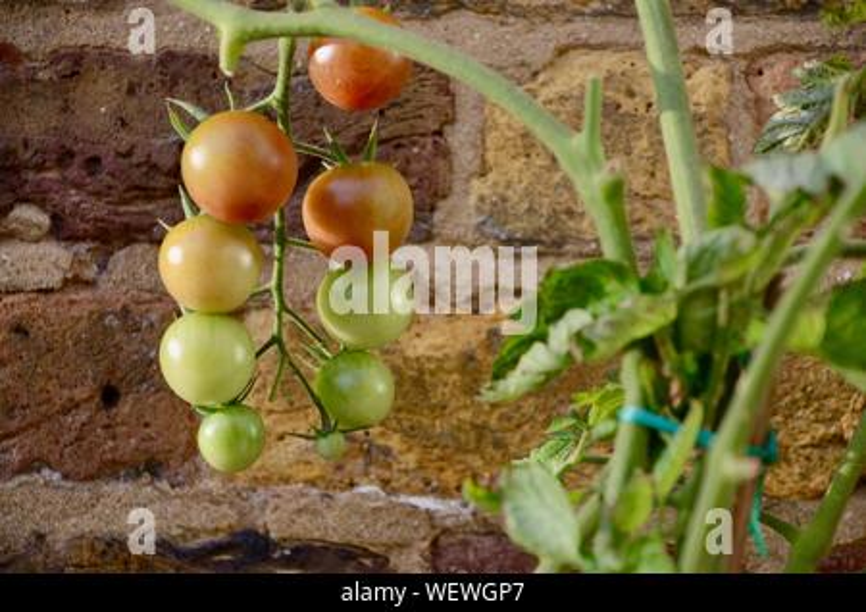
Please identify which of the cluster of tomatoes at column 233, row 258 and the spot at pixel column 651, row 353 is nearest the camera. The spot at pixel column 651, row 353
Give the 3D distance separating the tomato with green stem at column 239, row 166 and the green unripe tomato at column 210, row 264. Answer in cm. 3.0 centimeters
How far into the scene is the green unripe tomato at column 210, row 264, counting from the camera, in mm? 519 millimeters
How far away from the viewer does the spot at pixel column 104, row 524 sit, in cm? 73.3 centimeters
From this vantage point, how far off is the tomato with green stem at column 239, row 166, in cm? 50.7 centimeters
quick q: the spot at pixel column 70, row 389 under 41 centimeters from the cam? Nope
